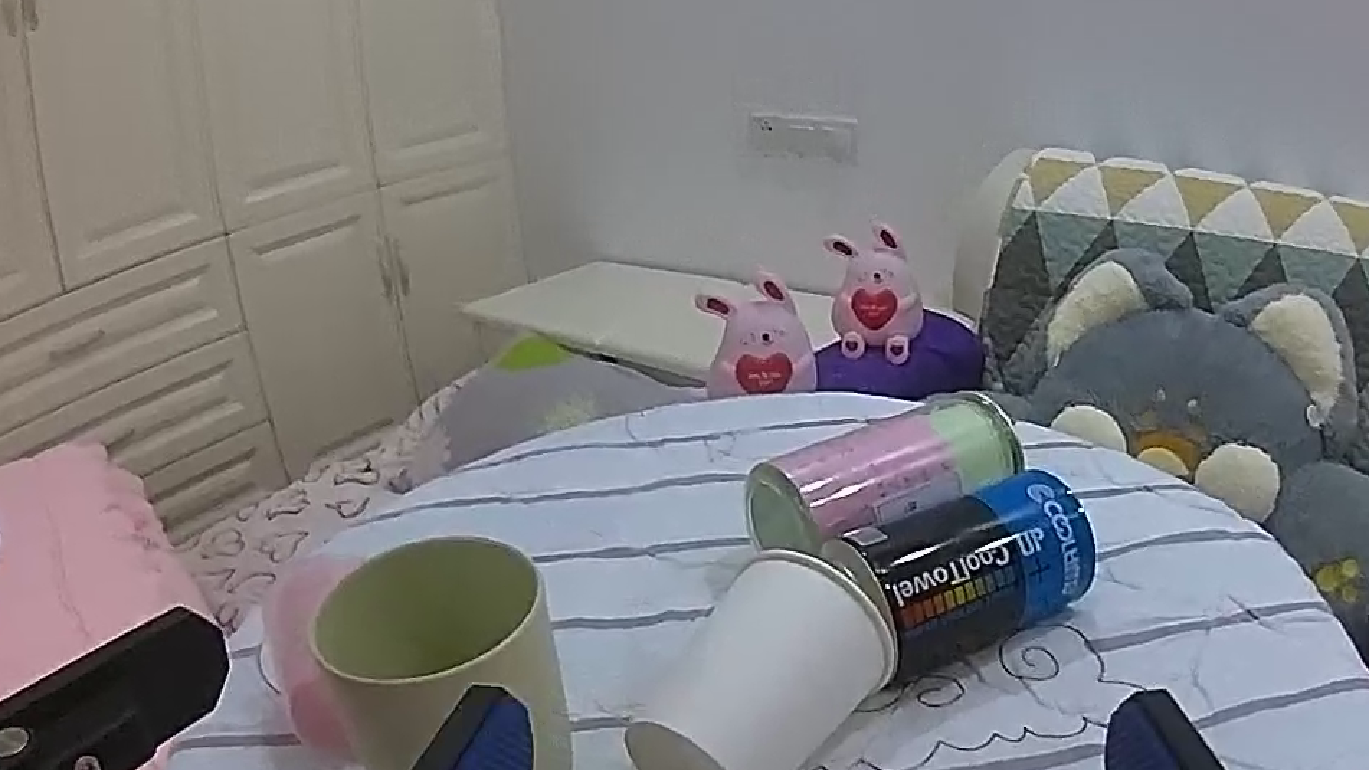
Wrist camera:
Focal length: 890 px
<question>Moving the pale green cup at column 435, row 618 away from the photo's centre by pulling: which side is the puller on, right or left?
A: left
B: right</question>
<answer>A</answer>
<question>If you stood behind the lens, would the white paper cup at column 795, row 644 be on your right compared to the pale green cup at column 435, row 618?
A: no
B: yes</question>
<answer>B</answer>
